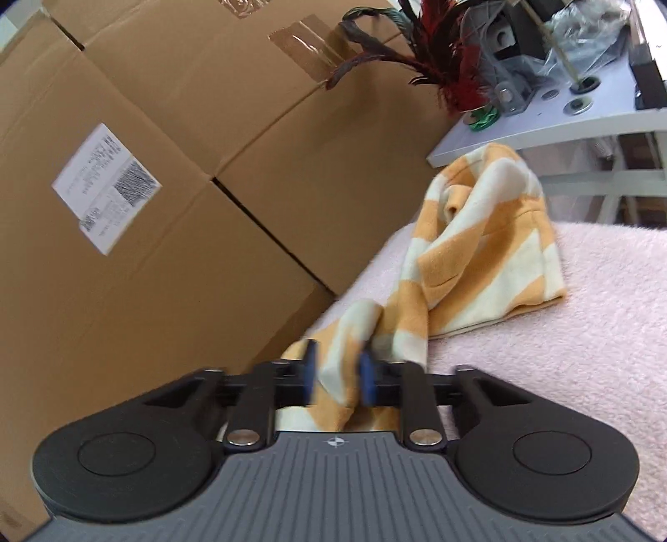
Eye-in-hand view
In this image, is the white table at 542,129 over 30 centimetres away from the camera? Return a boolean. false
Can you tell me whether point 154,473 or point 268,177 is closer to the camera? point 154,473
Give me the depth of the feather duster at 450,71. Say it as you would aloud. twenty-three centimetres
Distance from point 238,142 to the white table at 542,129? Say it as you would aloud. twenty-four centimetres
